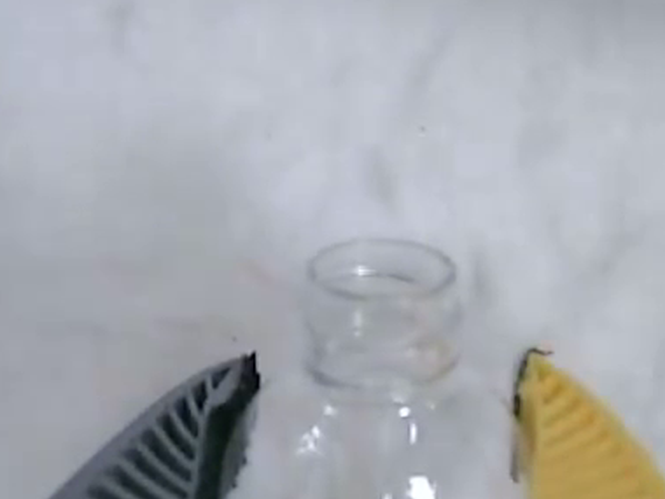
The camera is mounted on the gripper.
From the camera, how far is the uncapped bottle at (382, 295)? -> 0.138 metres.
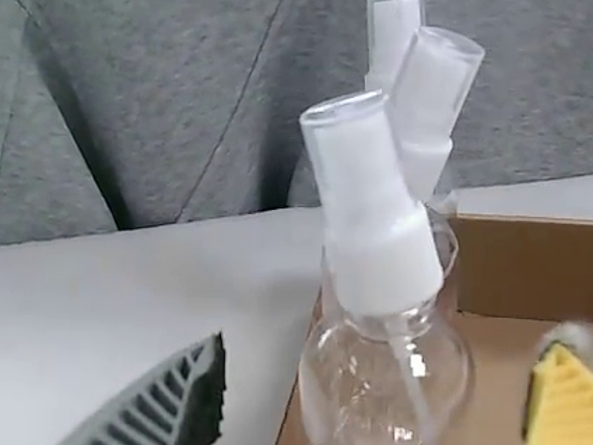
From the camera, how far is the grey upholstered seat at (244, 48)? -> 0.321 metres.
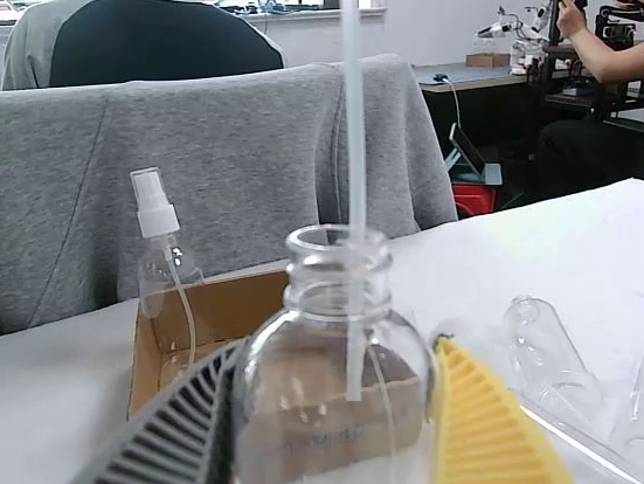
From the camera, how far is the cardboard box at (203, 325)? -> 0.456 metres.
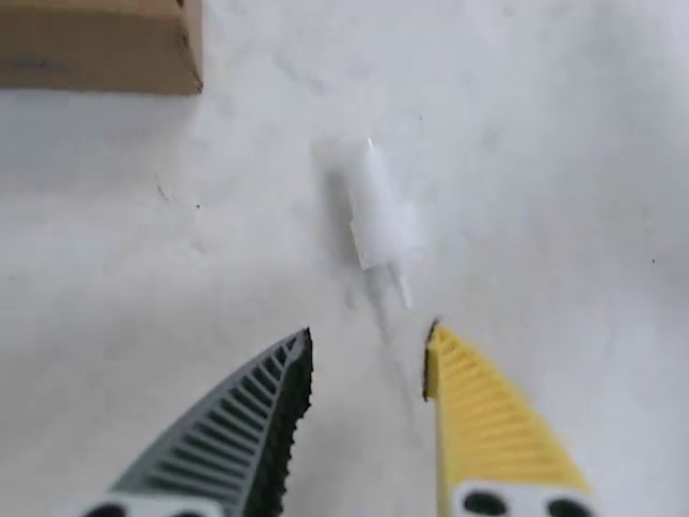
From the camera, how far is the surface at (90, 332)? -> 0.182 metres.
